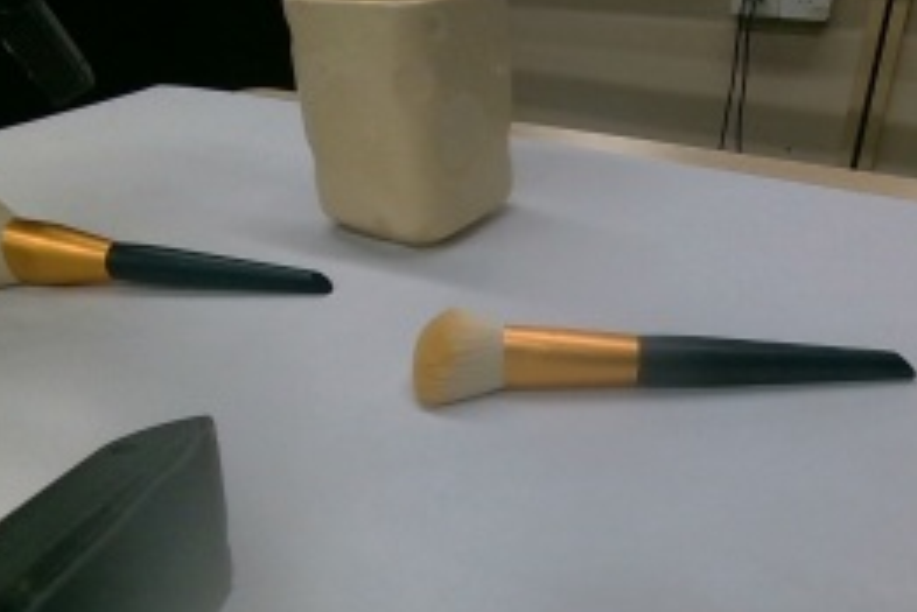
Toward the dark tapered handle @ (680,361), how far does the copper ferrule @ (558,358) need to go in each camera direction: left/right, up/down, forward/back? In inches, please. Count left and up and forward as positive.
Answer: (-1.6, +0.0, +0.0)
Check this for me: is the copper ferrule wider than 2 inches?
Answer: nope
